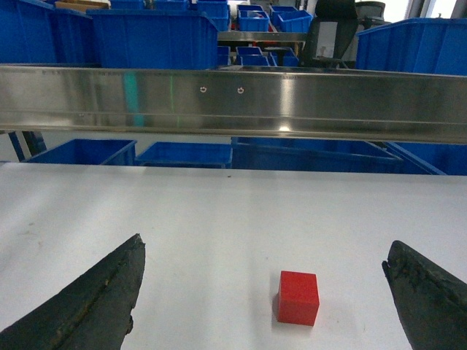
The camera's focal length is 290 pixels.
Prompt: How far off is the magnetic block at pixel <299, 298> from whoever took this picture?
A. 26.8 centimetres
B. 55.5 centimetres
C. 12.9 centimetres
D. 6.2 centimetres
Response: A

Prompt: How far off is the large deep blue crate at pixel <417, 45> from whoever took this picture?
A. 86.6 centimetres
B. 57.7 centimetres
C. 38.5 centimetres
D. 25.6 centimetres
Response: A

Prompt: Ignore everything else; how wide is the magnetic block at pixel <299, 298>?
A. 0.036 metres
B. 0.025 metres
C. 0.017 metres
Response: A

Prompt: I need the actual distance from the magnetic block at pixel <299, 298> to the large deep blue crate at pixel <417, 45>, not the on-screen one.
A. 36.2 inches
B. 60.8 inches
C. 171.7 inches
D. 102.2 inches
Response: A

